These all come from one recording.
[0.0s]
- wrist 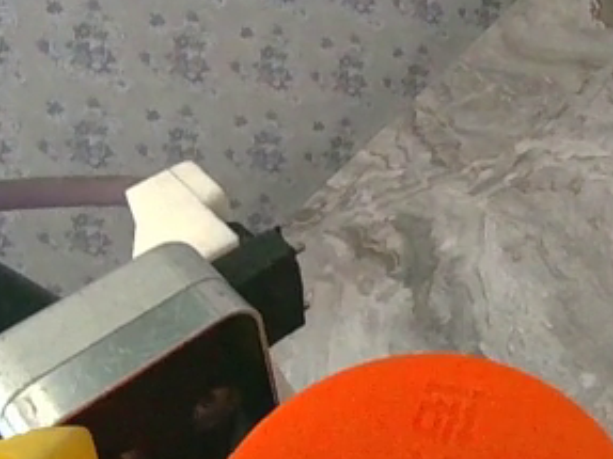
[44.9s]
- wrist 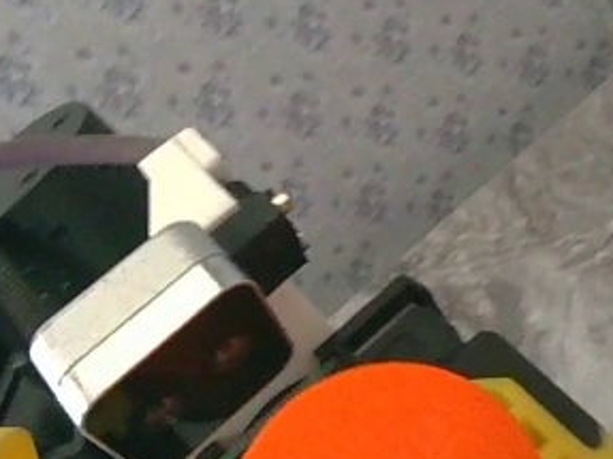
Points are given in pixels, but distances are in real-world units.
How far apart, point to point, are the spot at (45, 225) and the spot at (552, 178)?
around 62.3 centimeters
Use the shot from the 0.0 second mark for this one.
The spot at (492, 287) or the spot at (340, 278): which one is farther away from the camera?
the spot at (340, 278)
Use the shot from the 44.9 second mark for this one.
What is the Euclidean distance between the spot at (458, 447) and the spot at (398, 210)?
around 78.0 centimeters
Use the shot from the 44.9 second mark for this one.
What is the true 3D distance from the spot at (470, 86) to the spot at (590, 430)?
around 71.4 centimeters
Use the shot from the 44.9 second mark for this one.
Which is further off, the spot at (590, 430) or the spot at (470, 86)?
the spot at (470, 86)
